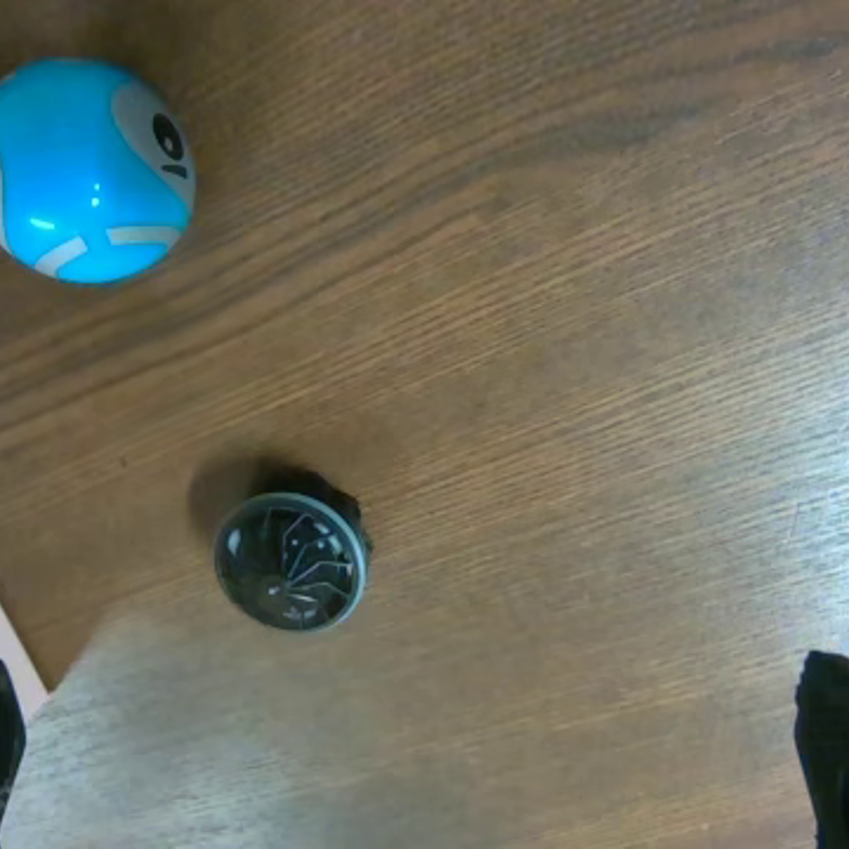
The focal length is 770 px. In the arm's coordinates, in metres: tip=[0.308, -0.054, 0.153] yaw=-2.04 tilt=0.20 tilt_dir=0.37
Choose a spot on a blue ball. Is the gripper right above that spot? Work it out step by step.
Blue ball: at (76, 149)
Where the gripper would land: (466, 385)
Gap right in the picture ≈ -0.097 m
Gap up in the picture ≈ 0.070 m
Picture right, in the arm's axes = (cos(yaw), sin(yaw)) = (cos(-2.04), sin(-2.04)) = (-0.452, -0.892)
Picture up, in the arm's axes = (-sin(yaw), cos(yaw)) = (0.892, -0.452)
Move = gap right × picture right + gap up × picture up = -0.097 × (-0.452, -0.892) + 0.070 × (0.892, -0.452) = (0.106, 0.055) m
Target = tip + move = (0.308, -0.054) + (0.106, 0.055) = (0.414, 0.001) m
Length of the move = √(0.106² + 0.055²) = 0.119 m
Lined up (within 0.02 m)? 0.119 ≥ 0.02, so no
